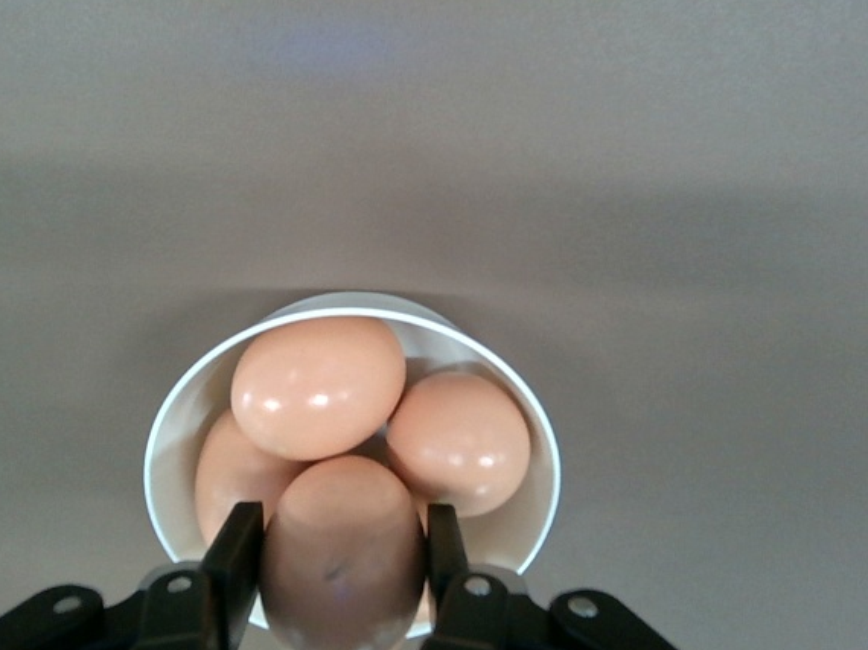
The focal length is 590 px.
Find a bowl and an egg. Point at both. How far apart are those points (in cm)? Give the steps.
Bowl: at (506, 539), depth ≈ 18.0 cm
Egg: at (319, 381), depth ≈ 15.4 cm
Offset across the image ≈ 7.5 cm
Depth offset = 18.0 − 15.4 = 2.6 cm
Total distance = √(offset across the image² + depth offset²) = √(7.5² + 2.6²) = 7.9 cm
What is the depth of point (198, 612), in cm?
10.8
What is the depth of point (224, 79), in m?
0.167
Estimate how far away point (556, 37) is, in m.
0.165
